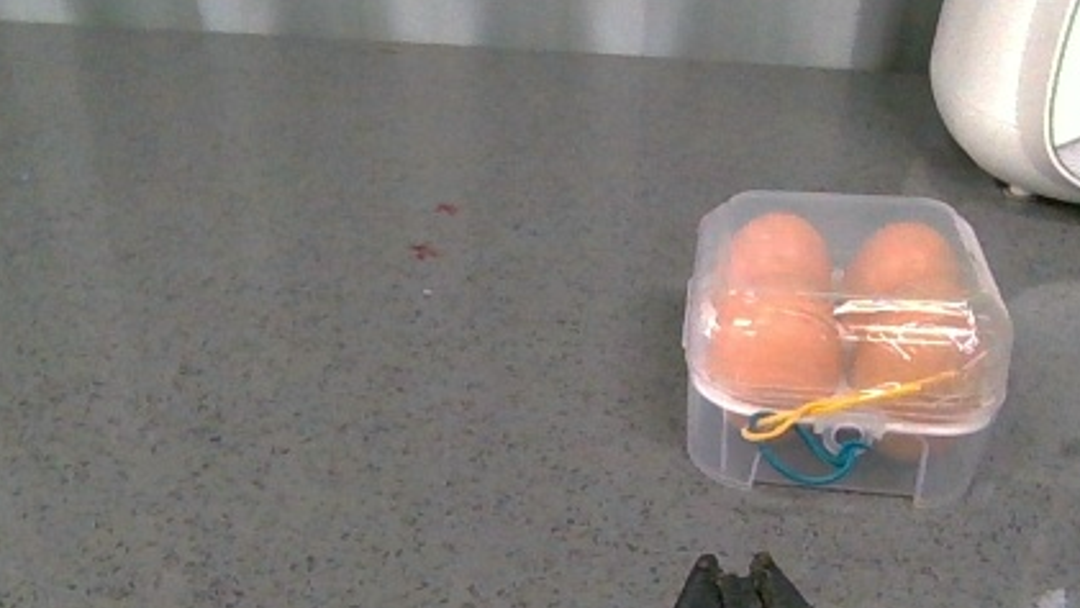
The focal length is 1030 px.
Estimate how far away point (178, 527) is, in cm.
30.2
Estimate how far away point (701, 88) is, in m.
0.690
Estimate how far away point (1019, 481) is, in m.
0.341
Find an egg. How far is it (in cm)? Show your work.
Position in the image: (778, 252)
Endpoints: (727, 252), (827, 252)
Size in the image = 827 − 727 = 100 px
Real size ≈ 3.6 cm
Depth = focal length × real size / size in the image = 1030 × 3.6 / 100 = 37.1 cm
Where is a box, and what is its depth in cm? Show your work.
Position in the image: (847, 321)
Endpoints: (686, 328), (1010, 360)
Size in the image = √((1010 − 686)² + (360 − 328)²) = 326 px
Real size ≈ 9.9 cm
Depth = focal length × real size / size in the image = 1030 × 9.9 / 326 = 31.3 cm
